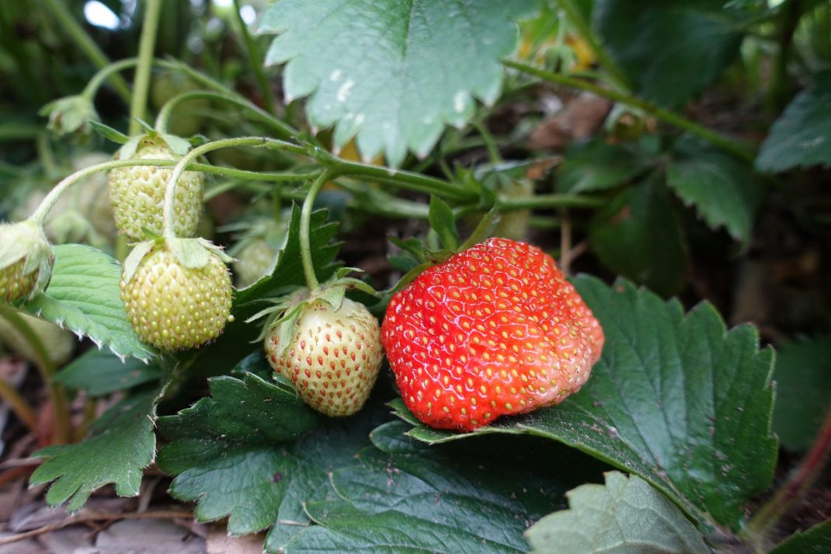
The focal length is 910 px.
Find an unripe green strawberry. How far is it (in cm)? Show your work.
Pixel: (330, 356)
Edge pixels: (319, 299), (342, 415)
Apparent span = √((342 − 319)² + (415 − 299)²) = 118 px
Actual span ≈ 2.2 cm
Distance = focal length × actual span ÷ apparent span = 910 × 2.2 ÷ 118 = 17.0 cm
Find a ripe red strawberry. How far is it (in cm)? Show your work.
Pixel: (489, 337)
Edge pixels: (390, 360), (591, 311)
Apparent span = √((591 − 390)² + (360 − 311)²) = 207 px
Actual span ≈ 3.8 cm
Distance = focal length × actual span ÷ apparent span = 910 × 3.8 ÷ 207 = 16.7 cm
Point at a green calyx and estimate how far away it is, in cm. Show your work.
Pixel: (304, 301)
Edge pixels: (258, 337), (359, 270)
Apparent span = √((359 − 258)² + (337 − 270)²) = 121 px
Actual span ≈ 2.3 cm
Distance = focal length × actual span ÷ apparent span = 910 × 2.3 ÷ 121 = 17.3 cm
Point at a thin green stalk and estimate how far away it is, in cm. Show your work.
Pixel: (639, 105)
Edge pixels: (505, 60), (754, 157)
Apparent span = √((754 − 505)² + (157 − 60)²) = 267 px
Actual span ≈ 7.2 cm
Distance = focal length × actual span ÷ apparent span = 910 × 7.2 ÷ 267 = 24.5 cm
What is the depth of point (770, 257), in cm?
28.0
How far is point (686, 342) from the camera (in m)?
0.195
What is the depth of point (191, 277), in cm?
15.7
